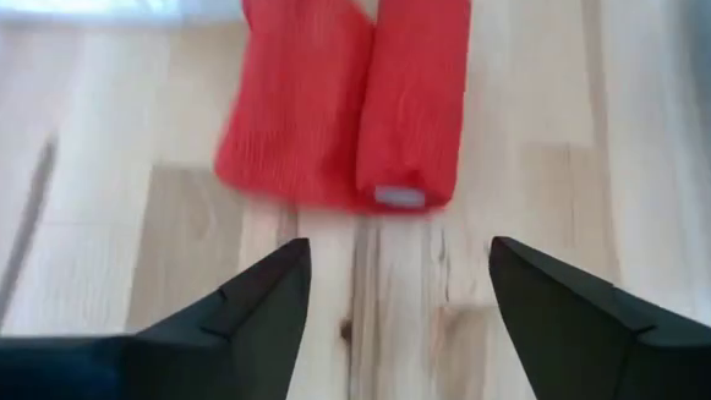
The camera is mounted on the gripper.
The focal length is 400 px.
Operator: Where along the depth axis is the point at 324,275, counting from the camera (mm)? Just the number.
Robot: 173
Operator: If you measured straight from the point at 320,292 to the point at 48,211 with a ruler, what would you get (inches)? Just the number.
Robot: 4.7
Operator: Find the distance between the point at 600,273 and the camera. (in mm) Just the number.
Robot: 185
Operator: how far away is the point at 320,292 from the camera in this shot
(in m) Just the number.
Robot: 0.171
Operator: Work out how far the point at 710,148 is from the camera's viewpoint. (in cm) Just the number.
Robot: 20.4
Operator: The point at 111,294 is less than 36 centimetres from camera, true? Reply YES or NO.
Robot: YES
